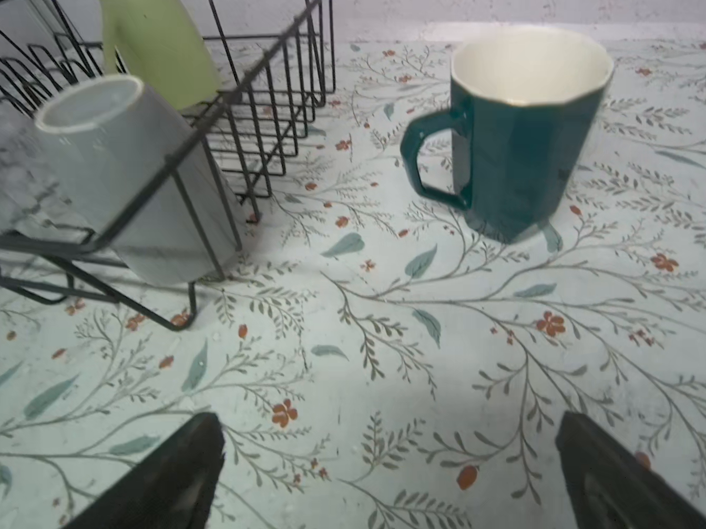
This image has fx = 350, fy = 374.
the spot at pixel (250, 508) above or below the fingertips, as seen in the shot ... below
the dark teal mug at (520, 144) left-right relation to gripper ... right
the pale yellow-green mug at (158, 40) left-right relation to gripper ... left
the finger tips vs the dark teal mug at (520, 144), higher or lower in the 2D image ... lower
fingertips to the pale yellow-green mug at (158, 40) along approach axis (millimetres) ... 325
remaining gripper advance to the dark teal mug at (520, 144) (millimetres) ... 117
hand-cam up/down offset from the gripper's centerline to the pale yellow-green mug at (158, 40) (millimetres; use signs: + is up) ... 89
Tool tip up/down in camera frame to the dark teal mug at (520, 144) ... up
